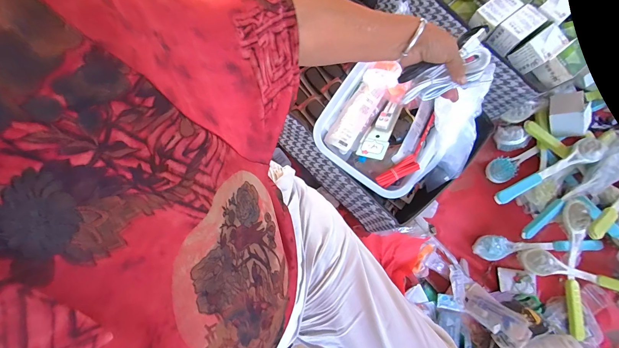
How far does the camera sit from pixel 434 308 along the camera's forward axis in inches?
29.03

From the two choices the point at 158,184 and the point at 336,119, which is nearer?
the point at 158,184

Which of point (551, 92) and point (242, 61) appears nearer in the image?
point (242, 61)

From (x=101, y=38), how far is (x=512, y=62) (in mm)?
694

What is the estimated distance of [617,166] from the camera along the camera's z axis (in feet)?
2.466

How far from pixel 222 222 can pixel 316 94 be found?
55.2cm

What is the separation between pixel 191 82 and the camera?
0.510 ft

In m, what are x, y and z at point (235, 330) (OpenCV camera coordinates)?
(-0.052, 0.111, 0.201)

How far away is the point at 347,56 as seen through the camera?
1.125 feet

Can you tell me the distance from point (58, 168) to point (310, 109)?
0.578 metres

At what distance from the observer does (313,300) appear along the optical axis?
1.237 feet

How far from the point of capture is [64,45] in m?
0.100

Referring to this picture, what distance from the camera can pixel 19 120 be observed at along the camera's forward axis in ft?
0.305

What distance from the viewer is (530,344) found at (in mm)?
673

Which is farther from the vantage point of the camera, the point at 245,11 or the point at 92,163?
the point at 245,11

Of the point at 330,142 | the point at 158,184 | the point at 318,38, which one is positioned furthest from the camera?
the point at 330,142

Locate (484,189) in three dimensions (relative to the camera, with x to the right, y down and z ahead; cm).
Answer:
(51.3, 4.6, 83.5)

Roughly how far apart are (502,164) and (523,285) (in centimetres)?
33.4

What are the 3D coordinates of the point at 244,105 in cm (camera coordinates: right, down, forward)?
(-4.8, -5.1, 21.1)

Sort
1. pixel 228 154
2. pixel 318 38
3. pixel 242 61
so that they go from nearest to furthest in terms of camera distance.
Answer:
1. pixel 228 154
2. pixel 242 61
3. pixel 318 38

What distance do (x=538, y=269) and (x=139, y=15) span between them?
3.150 feet

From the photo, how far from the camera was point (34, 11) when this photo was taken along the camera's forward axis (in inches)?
3.72

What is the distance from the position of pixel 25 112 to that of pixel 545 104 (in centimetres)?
108.2
